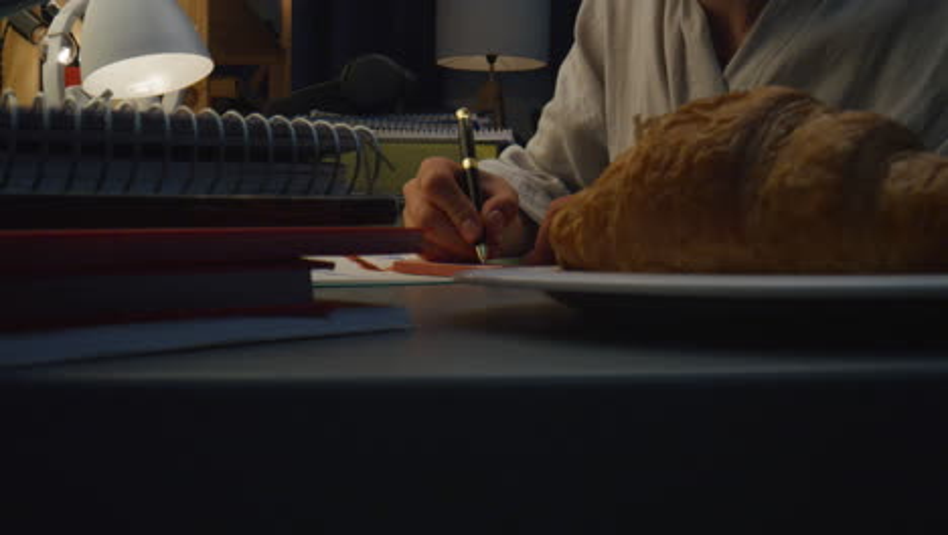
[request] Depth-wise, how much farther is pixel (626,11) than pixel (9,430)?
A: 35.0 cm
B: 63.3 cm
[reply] B: 63.3 cm
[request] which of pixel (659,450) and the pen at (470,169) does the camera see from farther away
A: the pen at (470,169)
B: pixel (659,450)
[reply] A: the pen at (470,169)
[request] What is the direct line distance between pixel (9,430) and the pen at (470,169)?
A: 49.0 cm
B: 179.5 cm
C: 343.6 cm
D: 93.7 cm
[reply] A: 49.0 cm
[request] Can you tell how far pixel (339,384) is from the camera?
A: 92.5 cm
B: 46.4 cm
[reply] B: 46.4 cm
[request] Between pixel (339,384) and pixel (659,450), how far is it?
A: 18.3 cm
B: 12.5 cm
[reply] B: 12.5 cm
